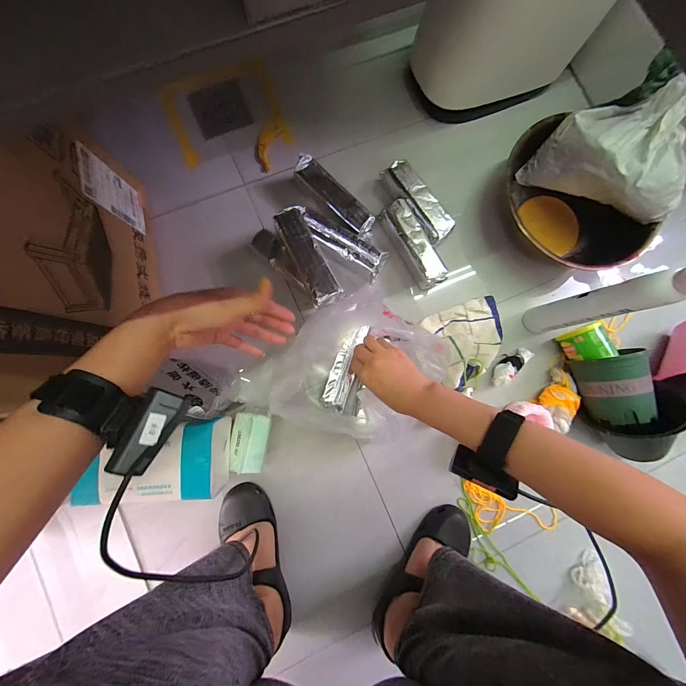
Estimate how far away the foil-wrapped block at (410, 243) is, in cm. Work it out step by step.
Opposite edges: (390, 203), (437, 285)
Physical span: about 17.4 cm
Span in the image = sqrt((437 - 390)^2 + (285 - 203)^2) = 95 px
Focal length: about 290 px
Depth = focal length * physical span / span in the image = 290 * 17.4 / 95 = 53.1 cm
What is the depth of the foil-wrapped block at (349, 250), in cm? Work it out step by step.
Opposite edges: (302, 214), (382, 266)
Physical span: about 17.2 cm
Span in the image = sqrt((382 - 302)^2 + (266 - 214)^2) = 95 px
Depth = focal length * physical span / span in the image = 290 * 17.2 / 95 = 52.5 cm
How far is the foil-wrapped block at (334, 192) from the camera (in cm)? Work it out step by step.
Opposite edges: (297, 161), (371, 231)
Physical span: about 18.7 cm
Span in the image = sqrt((371 - 297)^2 + (231 - 161)^2) = 102 px
Depth = focal length * physical span / span in the image = 290 * 18.7 / 102 = 53.2 cm
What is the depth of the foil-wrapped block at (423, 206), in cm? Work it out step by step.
Opposite edges: (388, 166), (447, 237)
Physical span: about 16.9 cm
Span in the image = sqrt((447 - 388)^2 + (237 - 166)^2) = 92 px
Depth = focal length * physical span / span in the image = 290 * 16.9 / 92 = 53.3 cm
